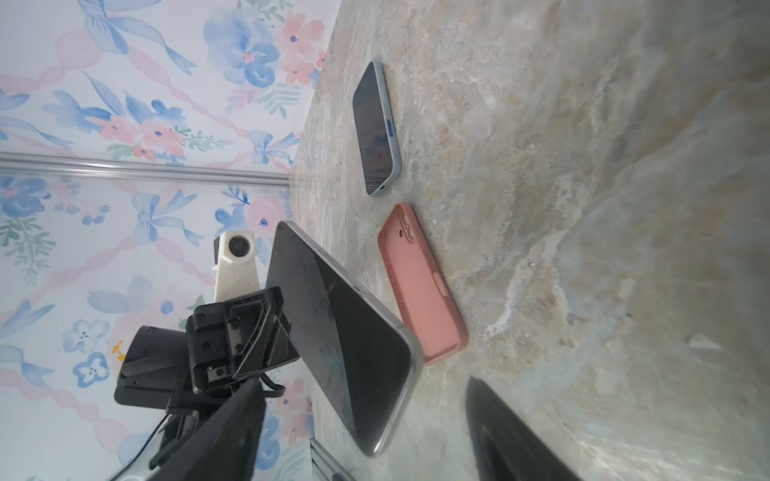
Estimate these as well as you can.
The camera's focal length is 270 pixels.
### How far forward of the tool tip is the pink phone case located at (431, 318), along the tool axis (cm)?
14 cm

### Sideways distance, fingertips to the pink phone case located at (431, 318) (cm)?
7 cm right

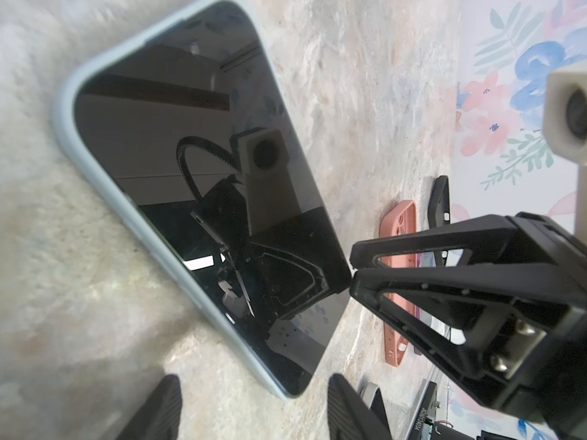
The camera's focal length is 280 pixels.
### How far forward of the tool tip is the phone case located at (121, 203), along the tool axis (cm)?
1 cm

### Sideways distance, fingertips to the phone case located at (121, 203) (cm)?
3 cm left

